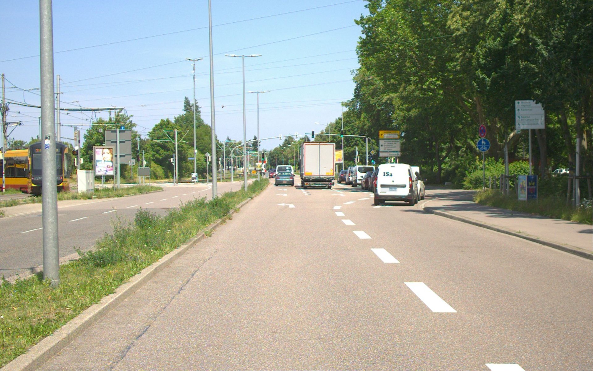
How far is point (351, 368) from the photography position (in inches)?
327

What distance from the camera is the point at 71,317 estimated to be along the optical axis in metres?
10.2

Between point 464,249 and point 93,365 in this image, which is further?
point 464,249

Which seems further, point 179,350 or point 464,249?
point 464,249

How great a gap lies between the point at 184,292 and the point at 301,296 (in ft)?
4.90

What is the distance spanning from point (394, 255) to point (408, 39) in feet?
173

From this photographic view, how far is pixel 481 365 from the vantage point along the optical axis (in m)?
8.50

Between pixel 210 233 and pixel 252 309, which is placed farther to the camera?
pixel 210 233

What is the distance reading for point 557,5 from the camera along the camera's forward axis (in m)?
41.2

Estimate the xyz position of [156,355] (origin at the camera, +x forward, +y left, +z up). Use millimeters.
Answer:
(8765, 1143, -1426)

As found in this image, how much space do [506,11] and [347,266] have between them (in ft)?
100

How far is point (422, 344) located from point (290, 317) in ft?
6.60

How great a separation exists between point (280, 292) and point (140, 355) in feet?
15.1

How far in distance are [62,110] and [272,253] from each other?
7.54 metres

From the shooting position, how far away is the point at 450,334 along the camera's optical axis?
9.99 m

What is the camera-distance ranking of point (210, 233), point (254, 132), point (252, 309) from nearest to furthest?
point (252, 309) < point (210, 233) < point (254, 132)

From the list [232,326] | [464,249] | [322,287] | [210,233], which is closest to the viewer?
[232,326]

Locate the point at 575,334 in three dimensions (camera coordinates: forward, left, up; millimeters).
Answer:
(10129, -2693, -1454)

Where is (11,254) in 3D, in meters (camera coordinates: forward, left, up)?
(20.55, 5.50, -1.40)

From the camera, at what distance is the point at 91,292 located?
12.1 meters

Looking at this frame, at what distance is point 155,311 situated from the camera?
11.3 metres

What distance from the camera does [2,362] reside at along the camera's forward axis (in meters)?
7.82

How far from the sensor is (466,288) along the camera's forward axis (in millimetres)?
13971
